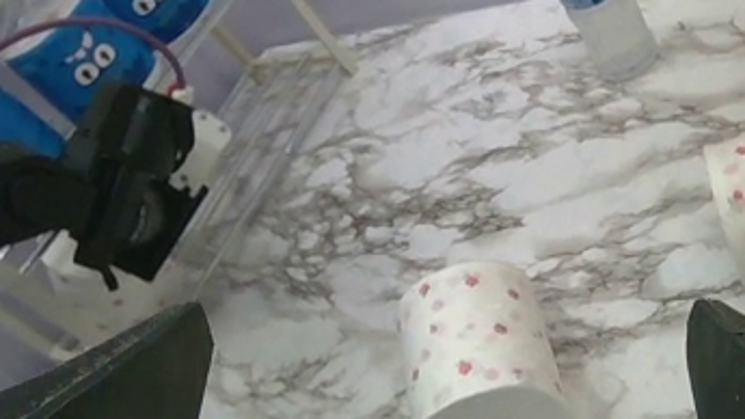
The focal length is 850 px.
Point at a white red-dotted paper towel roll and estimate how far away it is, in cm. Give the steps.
Location: (486, 402)
Endpoints: (408, 388), (552, 350)
Apparent size = sqrt((552 - 408)^2 + (388 - 350)^2) = 149 px
Real size ≈ 10.2 cm
Depth = focal length * real size / apparent size = 850 * 10.2 / 149 = 58.2 cm
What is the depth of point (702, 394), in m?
0.139
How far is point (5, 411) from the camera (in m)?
0.097
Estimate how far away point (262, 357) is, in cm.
81.7
